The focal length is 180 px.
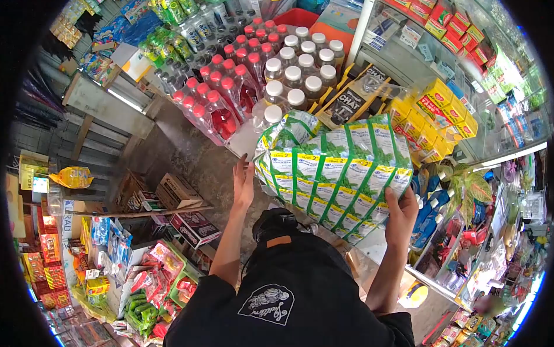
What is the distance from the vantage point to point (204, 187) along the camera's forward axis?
5.347 feet

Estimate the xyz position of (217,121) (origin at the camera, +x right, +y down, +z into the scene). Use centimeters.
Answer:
(-17.6, -15.1, 49.2)

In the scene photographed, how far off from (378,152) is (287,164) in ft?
0.547

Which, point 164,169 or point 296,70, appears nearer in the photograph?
point 296,70

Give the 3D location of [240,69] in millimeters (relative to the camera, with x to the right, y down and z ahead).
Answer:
(-100, -278, 419)

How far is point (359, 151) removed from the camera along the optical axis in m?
0.276

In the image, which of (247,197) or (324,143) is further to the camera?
(247,197)

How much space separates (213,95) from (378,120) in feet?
1.282

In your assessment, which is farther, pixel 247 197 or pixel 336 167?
pixel 247 197

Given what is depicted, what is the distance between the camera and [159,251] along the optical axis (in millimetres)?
916

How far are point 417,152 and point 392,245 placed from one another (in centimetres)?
28.9

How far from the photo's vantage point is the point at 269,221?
70.1cm

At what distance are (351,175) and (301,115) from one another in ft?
0.541

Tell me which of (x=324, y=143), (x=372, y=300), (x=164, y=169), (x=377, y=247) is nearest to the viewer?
(x=324, y=143)

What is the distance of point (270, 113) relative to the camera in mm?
397

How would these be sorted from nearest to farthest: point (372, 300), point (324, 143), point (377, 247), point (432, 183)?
point (324, 143), point (372, 300), point (432, 183), point (377, 247)

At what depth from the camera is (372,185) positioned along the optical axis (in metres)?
0.314

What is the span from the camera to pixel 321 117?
1.248 ft

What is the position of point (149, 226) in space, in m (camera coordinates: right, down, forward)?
(-1.067, 0.428, 1.184)

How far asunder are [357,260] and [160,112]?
8.742 ft

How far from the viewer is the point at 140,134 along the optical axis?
5.622ft

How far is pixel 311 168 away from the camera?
325mm

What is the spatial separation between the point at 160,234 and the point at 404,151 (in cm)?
149.7
